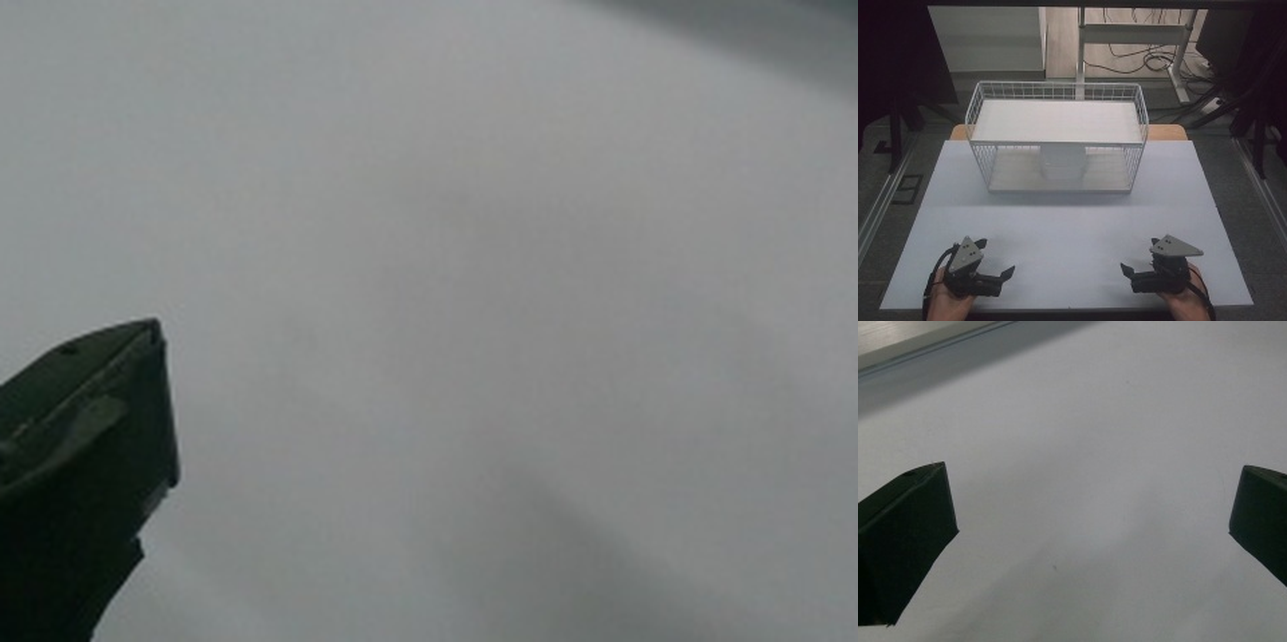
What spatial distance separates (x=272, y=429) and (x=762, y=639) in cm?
11.1

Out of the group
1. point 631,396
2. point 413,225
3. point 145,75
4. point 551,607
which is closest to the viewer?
point 551,607

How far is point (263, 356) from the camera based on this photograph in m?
0.18

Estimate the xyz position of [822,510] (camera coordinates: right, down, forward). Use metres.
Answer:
(0.084, 0.040, 0.152)

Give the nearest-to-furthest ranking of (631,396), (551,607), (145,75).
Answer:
(551,607) < (631,396) < (145,75)

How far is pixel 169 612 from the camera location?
0.485 ft

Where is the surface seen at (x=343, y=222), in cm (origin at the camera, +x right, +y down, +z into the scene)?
(-2.3, -2.8, 20.3)

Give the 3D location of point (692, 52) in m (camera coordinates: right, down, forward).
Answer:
(0.088, -0.090, 0.237)

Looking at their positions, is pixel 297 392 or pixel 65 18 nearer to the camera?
pixel 297 392

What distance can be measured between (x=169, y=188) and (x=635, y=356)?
0.455ft

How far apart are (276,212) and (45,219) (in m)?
0.07

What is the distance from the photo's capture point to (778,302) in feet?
0.59

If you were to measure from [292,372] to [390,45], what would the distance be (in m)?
0.13

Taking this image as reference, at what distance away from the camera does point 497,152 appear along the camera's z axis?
0.22m

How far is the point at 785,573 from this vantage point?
14.5 cm

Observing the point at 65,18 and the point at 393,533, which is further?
the point at 65,18

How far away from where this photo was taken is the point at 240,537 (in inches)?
6.13

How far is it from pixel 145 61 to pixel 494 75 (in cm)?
11.8

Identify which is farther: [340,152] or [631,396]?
[340,152]

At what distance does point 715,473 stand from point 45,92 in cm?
23.2

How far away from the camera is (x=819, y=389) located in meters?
0.17

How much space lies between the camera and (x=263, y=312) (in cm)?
18.8

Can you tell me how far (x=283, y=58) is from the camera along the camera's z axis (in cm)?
24.5
